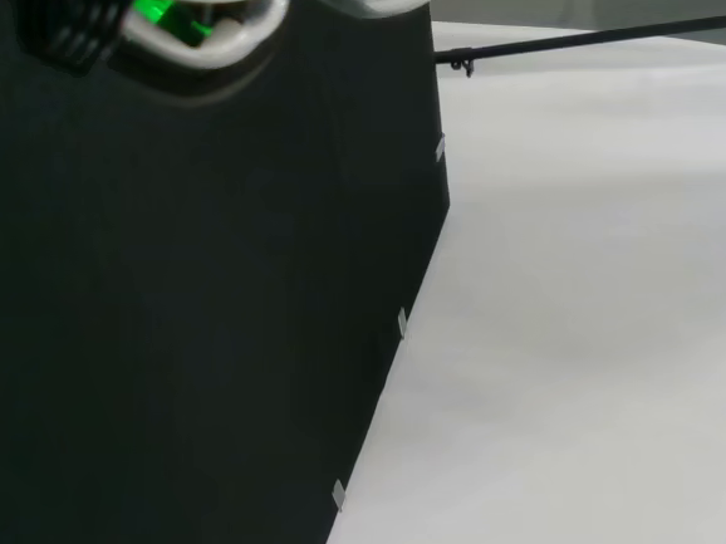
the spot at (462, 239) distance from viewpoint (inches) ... 44.0
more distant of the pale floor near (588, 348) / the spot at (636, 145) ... spot at (636, 145)
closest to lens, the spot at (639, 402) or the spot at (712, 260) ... spot at (639, 402)
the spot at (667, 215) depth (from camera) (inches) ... 42.7
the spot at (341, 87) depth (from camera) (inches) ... 28.7
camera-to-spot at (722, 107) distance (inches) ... 48.3
